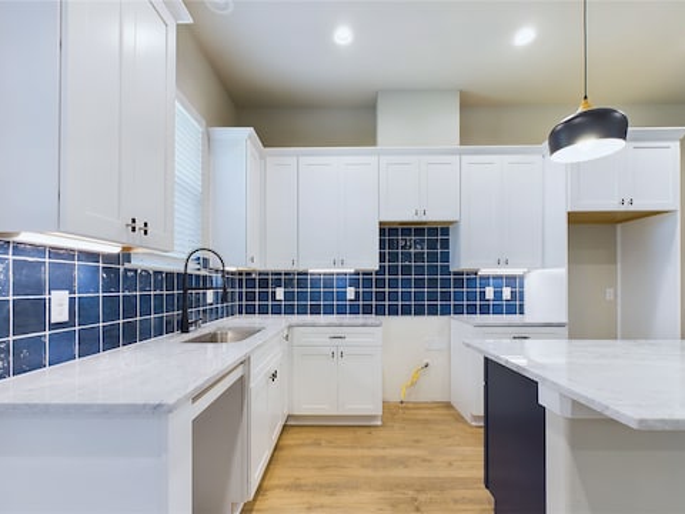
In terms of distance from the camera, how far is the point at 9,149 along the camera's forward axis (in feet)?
3.65

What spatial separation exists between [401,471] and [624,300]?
2839 millimetres

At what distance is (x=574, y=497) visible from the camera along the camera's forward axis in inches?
50.0

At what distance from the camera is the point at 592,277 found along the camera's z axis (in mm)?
3930

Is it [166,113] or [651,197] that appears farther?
[651,197]

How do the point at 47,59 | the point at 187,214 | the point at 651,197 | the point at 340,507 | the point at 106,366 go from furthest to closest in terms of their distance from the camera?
the point at 651,197, the point at 187,214, the point at 340,507, the point at 106,366, the point at 47,59

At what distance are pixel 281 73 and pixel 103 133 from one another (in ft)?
7.99

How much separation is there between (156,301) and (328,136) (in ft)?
8.41

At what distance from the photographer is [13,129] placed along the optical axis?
3.66ft

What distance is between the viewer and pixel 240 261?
3141mm

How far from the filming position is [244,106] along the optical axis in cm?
404

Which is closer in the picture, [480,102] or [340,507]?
[340,507]

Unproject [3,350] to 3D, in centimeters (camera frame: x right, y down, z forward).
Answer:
(-110, 30, 127)

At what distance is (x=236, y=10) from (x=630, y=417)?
2940 millimetres

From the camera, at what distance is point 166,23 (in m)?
1.75

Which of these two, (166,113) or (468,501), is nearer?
(166,113)

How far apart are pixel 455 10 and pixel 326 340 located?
2571 millimetres

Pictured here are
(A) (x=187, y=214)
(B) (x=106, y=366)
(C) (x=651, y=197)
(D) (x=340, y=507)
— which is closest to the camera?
(B) (x=106, y=366)

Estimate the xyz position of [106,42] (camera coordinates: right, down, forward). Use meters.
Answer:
(-0.78, -0.71, 1.31)

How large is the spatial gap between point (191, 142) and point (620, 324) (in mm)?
4176

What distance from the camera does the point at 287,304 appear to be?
12.7 ft

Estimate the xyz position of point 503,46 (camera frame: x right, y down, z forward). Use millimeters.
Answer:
(1223, -1605, 3044)

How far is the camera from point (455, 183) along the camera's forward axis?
11.8ft
